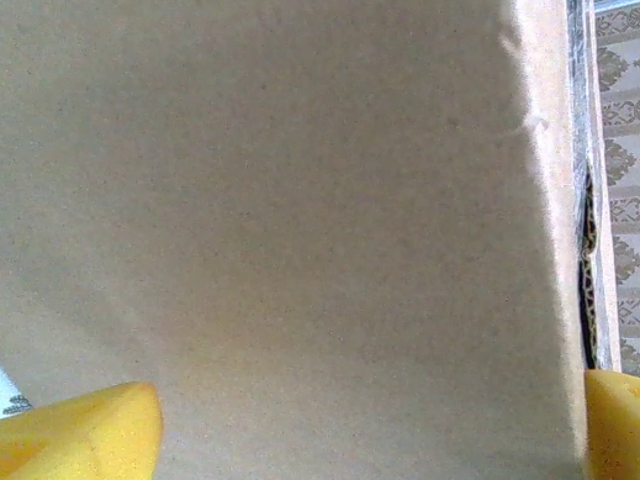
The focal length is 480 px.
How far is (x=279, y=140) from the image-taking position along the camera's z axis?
0.204 feet

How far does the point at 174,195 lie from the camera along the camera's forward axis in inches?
2.97

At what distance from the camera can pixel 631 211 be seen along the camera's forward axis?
63.7cm

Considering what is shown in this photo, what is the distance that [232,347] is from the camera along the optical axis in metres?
0.089

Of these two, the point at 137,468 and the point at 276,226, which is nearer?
the point at 276,226

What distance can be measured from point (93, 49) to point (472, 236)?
5.7cm

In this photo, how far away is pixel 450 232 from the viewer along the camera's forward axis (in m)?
0.059

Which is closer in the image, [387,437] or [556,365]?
[556,365]

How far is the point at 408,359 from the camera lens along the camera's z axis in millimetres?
73

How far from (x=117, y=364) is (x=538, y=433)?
92 mm

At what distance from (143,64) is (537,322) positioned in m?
0.062

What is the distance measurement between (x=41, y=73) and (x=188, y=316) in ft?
0.151

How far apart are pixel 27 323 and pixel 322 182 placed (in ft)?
0.342

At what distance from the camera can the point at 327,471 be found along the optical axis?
10.0 cm

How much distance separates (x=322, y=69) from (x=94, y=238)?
5.9cm

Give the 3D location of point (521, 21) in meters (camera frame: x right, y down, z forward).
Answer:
(0.020, -0.022, 0.046)

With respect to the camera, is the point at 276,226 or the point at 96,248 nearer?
the point at 276,226

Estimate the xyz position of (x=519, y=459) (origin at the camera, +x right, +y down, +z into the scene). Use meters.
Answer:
(0.032, 0.035, 0.074)

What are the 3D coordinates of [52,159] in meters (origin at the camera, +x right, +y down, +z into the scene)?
(-0.046, -0.014, 0.084)

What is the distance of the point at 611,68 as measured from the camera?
2.193 ft

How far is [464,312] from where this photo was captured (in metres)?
0.064
